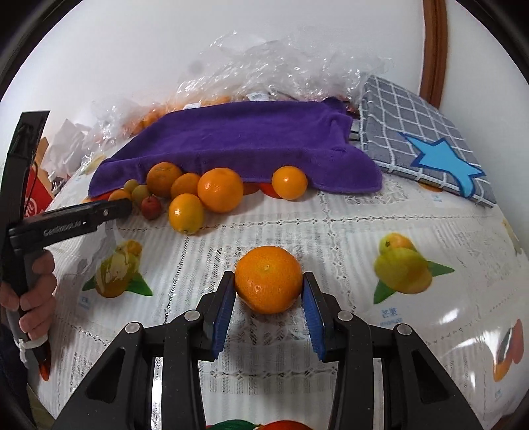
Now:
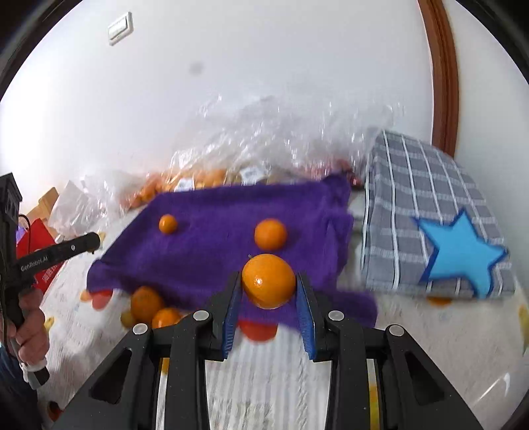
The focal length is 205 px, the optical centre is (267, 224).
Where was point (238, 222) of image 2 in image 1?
[247, 127]
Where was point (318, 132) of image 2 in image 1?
[320, 67]
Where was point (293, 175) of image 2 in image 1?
[295, 99]
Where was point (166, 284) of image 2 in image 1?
[189, 152]
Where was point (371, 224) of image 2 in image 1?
[366, 130]
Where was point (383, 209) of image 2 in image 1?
[376, 121]
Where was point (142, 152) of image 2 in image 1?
[145, 87]
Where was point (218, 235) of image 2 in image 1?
[229, 135]
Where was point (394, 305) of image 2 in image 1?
[393, 181]
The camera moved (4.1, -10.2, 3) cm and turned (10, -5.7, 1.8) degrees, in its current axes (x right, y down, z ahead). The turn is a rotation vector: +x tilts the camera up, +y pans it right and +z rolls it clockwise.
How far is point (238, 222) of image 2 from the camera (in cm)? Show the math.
Match in image 1: (247, 127)
Lens distortion: too large to triangulate
Depth ≈ 31.2 cm
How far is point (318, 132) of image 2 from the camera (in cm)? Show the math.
Match in image 1: (320, 67)
Lens distortion: too large to triangulate
Depth ≈ 30.5 cm
